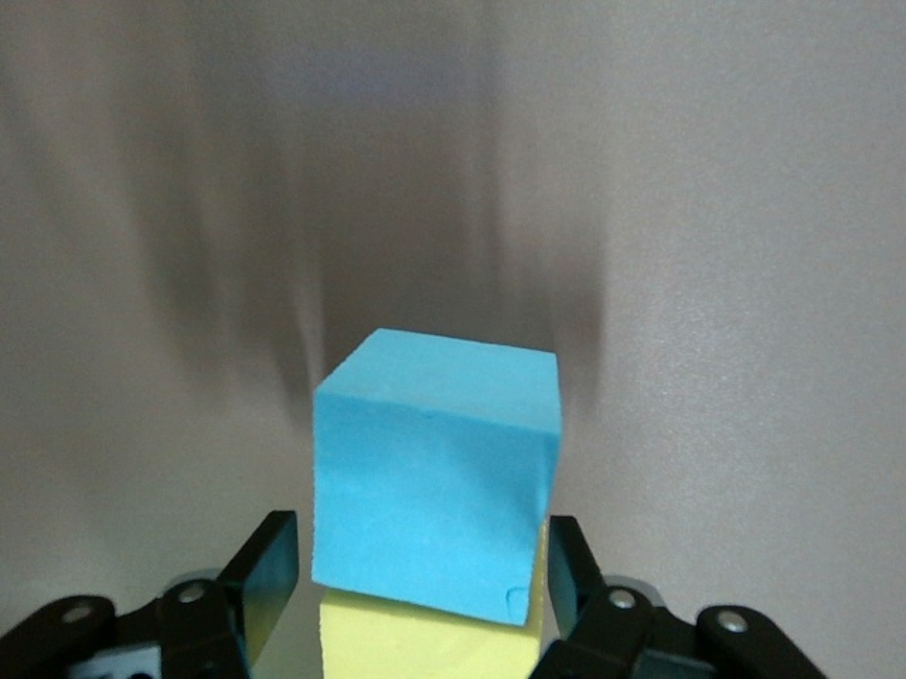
the on-screen vertical direction for getting the light-blue block seen at (439, 427) to the yellow block seen at (375, 637) is down
As seen in the photo, from the gripper the yellow block seen at (375, 637) is off to the left.
